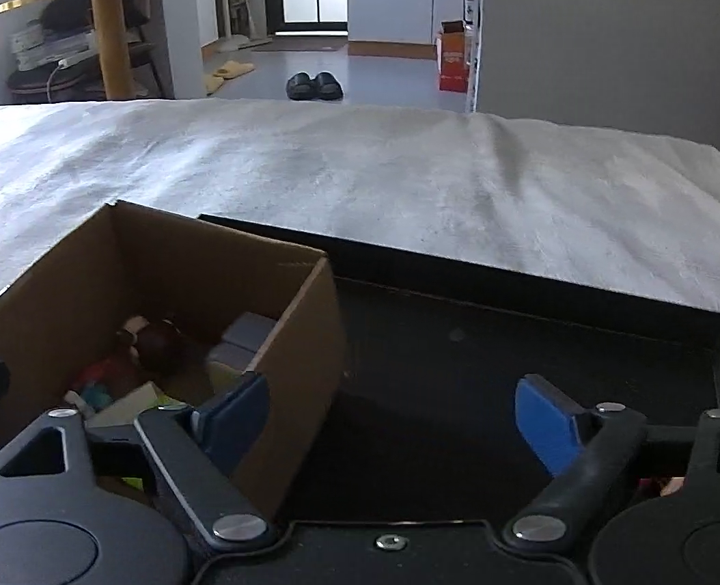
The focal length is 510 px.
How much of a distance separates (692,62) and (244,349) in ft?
4.944

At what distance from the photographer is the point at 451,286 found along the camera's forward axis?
321mm

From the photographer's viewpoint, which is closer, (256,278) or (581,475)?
(581,475)

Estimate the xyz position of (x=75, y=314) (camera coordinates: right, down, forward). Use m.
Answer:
(-0.157, 0.015, 0.249)

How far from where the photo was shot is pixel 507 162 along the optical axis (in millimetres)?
509

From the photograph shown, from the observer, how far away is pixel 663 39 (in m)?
1.116

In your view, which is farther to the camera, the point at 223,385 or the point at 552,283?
the point at 552,283

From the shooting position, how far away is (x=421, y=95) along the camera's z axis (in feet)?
6.331

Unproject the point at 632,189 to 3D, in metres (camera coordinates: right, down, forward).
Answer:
(0.274, -0.101, 0.452)

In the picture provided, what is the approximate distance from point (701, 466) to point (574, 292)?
9.49 inches

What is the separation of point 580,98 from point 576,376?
131.1 cm

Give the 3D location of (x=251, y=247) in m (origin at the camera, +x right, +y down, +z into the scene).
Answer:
(-0.052, -0.021, 0.236)

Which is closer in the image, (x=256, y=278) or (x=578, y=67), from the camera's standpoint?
(x=256, y=278)

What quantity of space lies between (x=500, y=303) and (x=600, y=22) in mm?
1262

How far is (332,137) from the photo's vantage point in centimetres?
57.4

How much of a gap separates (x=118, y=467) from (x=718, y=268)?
17.19 inches

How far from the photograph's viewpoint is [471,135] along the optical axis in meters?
0.563

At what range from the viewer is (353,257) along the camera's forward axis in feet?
1.107

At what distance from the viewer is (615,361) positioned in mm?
278

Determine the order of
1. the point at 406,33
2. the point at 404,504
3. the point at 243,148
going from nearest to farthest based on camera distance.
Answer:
the point at 404,504
the point at 243,148
the point at 406,33

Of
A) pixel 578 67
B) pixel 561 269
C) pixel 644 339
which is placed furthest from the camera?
pixel 578 67

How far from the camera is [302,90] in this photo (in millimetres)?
1899

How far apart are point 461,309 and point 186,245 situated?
0.174 metres
